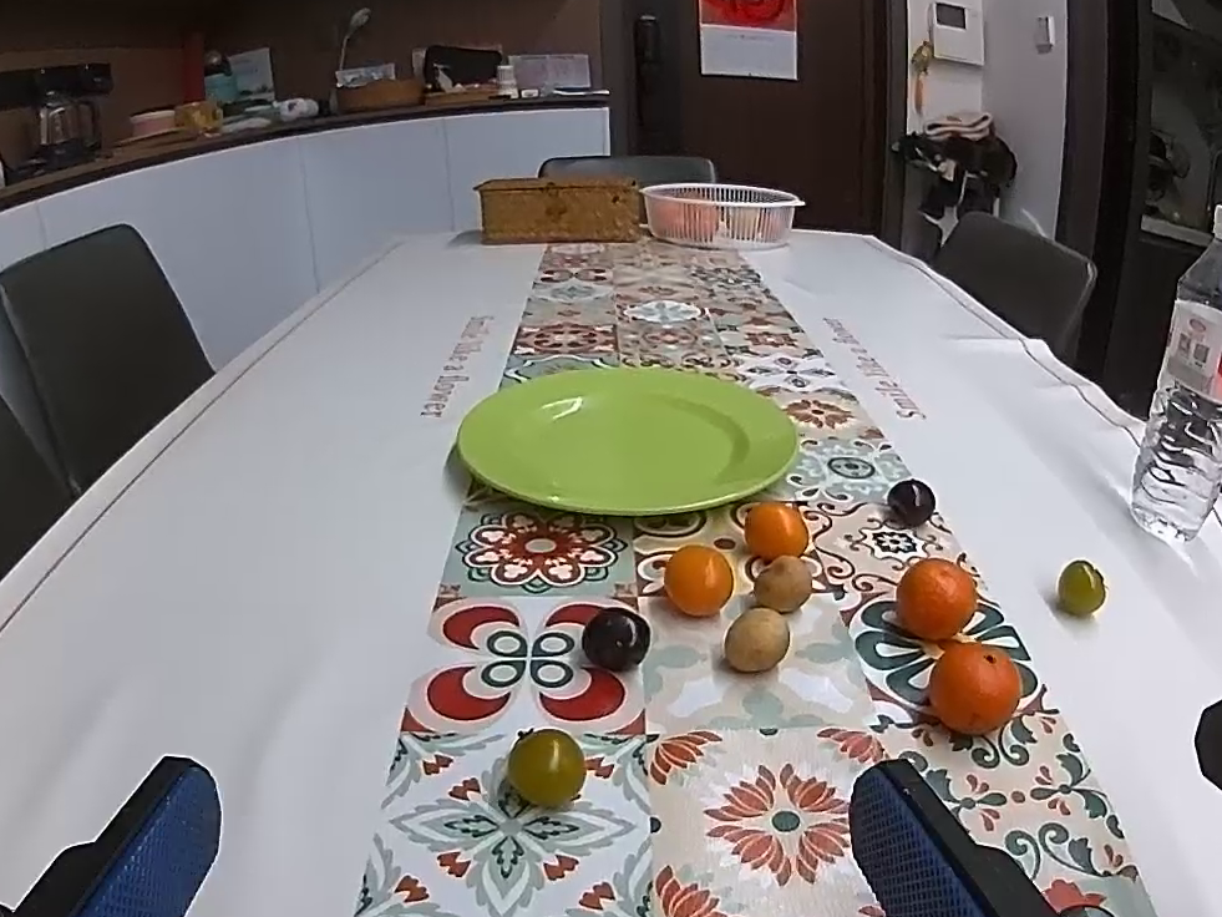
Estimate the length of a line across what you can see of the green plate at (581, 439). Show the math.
Actual span ~ 21.8 cm
Edges: (457, 442), (796, 442)
Span in pixels = 796 - 457 = 339 px
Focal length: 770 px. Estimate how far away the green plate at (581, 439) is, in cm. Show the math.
Depth = focal length * actual span / span in pixels = 770 * 21.8 / 339 = 49.5 cm
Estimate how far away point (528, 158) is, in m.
1.958
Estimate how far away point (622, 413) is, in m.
0.547
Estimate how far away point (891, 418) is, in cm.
54.7
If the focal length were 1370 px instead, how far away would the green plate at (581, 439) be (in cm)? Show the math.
Depth = focal length * actual span / span in pixels = 1370 * 21.8 / 339 = 88.1 cm
